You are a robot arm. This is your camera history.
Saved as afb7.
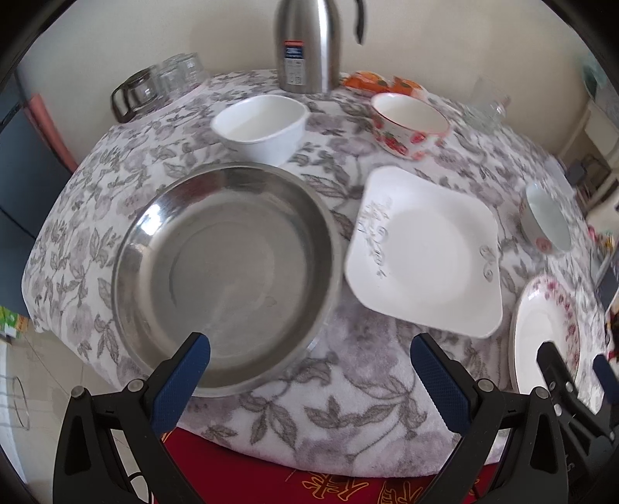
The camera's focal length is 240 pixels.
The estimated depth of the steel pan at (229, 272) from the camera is 222mm.
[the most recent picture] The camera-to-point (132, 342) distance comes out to 164mm.
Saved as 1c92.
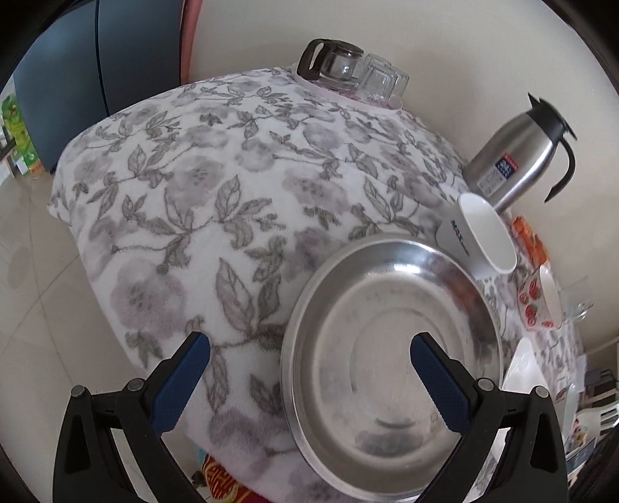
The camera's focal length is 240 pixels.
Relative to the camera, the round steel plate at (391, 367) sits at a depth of 181mm.
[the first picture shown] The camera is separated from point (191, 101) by 388mm.
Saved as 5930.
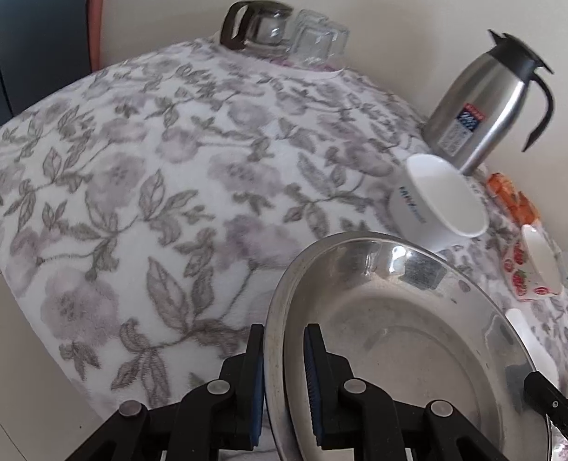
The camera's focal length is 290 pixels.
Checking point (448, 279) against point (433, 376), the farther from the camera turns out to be point (448, 279).
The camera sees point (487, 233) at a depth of 345mm.
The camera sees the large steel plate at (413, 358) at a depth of 168mm.
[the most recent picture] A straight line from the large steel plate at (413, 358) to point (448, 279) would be 73mm long.
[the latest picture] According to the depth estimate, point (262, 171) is 287mm from the camera.
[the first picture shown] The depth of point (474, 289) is 201mm.
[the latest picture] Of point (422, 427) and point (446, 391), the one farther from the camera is point (446, 391).
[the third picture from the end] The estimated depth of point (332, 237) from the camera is 197mm.
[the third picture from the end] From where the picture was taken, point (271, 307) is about 208mm away.
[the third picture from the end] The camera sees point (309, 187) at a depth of 220mm.
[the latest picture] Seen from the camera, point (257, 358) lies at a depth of 94mm.
